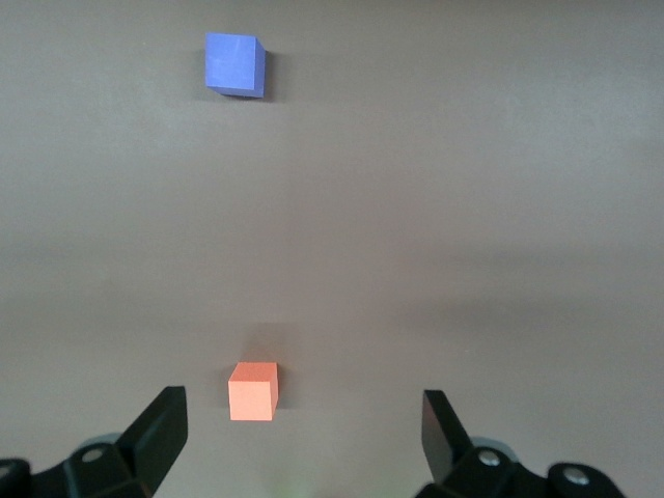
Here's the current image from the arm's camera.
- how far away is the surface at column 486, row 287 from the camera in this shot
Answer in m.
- 0.595m
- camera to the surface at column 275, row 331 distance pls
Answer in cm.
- 61.3cm
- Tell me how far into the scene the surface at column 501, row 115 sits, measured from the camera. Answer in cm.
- 54.2cm
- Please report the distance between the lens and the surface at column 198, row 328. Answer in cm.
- 61.3cm
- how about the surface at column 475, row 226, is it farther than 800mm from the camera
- no
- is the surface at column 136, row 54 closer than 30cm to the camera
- no
